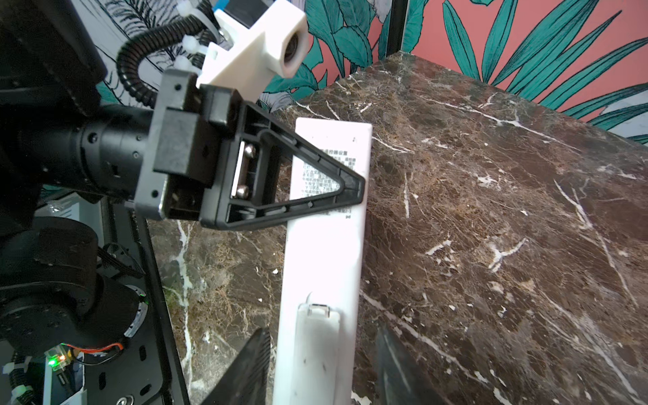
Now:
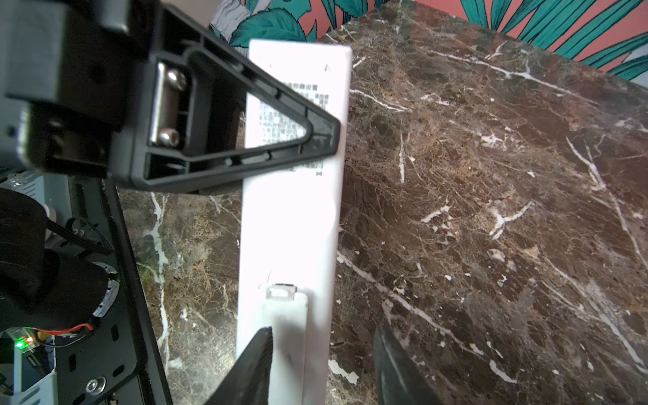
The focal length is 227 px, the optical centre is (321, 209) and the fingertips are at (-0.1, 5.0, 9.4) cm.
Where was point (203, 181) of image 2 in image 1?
[264, 223]
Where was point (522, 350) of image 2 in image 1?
[523, 378]
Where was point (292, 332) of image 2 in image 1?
[327, 345]
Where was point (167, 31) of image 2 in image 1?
[246, 119]
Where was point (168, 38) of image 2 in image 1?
[246, 123]
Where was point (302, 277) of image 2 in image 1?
[334, 299]
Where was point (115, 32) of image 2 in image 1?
[218, 124]
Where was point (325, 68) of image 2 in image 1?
[353, 140]
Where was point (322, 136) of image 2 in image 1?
[351, 190]
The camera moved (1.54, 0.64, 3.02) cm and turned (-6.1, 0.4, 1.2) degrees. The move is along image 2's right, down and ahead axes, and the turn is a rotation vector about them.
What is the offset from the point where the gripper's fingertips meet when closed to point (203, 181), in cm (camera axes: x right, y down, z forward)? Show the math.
Match in image 1: (264, 223)
Lens distortion: small
With the camera's turn undone = (264, 223) rotated by (6.1, -0.4, -1.2) degrees = (262, 200)
Shift in x = 262 - 203 = 59 px
Pixels from centre = 262 - 321 = -59 px
Depth = (focal length * move right - pixels from centre * move ahead) / shift = (227 * 1.54 - (-59) * 3.02) / 59 = (349.58 - (-178.18)) / 59 = 527.76 / 59 = 8.9 cm
Right of the camera = (x - centre x) * depth / focal length = (203 - 321) * 8.9 / 227 = -4.6 cm
Down from the camera = (y - centre y) * depth / focal length = (181 - 209) * 8.9 / 227 = -1.1 cm
From the fingertips = (right, down, depth) - fingertips = (-4.6, -1.1, 8.9) - (-0.1, 5.0, 9.4) = (-4.5, -6.1, -0.5) cm
Would the fingertips close on that exact spot? no
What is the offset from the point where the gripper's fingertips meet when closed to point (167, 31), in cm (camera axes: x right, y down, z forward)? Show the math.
Match in image 1: (246, 119)
Lens distortion: small
With the camera's turn undone = (246, 119) rotated by (6.1, -0.4, -1.2) degrees = (238, 91)
Shift in x = 238 - 167 = 71 px
Pixels from centre = 238 - 321 = -83 px
Depth = (focal length * move right - pixels from centre * move ahead) / shift = (227 * 1.54 - (-83) * 3.02) / 71 = (349.58 - (-250.66)) / 71 = 600.24 / 71 = 8.5 cm
Right of the camera ~ -5.8 cm
Down from the camera ~ -6.2 cm
From the fingertips = (right, down, depth) - fingertips = (-5.8, -6.2, 8.5) - (-0.1, 5.0, 9.4) = (-5.7, -11.2, -0.9) cm
Would the fingertips close on that exact spot? no
